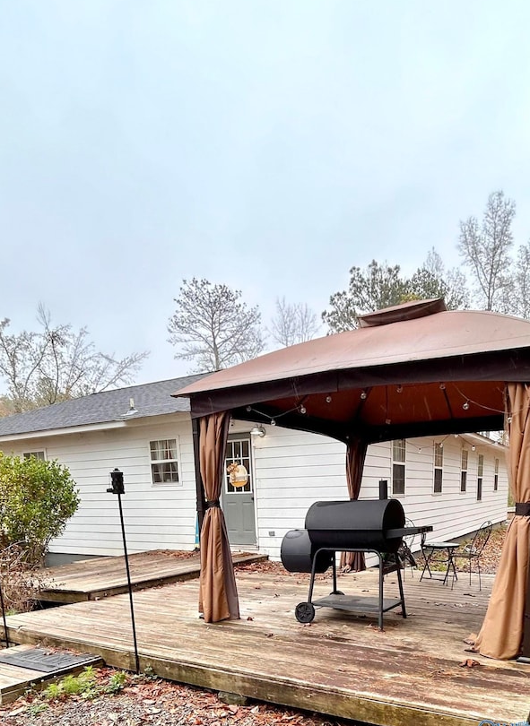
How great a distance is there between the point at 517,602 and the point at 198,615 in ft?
9.51

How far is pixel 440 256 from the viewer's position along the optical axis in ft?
59.7

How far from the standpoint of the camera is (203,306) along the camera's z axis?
21000mm

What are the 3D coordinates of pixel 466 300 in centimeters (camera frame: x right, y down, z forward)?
(718, -222, 1755)

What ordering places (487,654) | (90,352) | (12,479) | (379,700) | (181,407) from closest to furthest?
1. (379,700)
2. (487,654)
3. (12,479)
4. (181,407)
5. (90,352)

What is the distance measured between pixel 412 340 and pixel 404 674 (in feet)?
7.70

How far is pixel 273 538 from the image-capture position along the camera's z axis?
8.23 m

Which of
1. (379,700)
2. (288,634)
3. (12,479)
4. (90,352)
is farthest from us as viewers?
(90,352)

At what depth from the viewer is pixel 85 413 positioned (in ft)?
37.0

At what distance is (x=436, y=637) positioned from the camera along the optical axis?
157 inches

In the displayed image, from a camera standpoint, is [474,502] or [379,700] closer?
[379,700]

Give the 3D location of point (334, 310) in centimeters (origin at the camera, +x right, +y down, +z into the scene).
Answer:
(280, -211, 1970)

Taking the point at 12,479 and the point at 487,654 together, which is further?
the point at 12,479

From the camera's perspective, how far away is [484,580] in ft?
22.7

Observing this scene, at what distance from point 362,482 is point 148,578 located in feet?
11.0

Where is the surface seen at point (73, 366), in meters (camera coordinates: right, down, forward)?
(-8.96, 0.14, 22.78)

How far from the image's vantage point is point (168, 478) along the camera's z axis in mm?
9459

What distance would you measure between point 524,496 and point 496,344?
107 cm

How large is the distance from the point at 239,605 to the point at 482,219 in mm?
16384

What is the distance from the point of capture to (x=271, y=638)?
160 inches

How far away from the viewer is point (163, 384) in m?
12.5

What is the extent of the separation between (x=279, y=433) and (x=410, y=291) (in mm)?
11459

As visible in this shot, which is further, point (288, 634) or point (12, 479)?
point (12, 479)
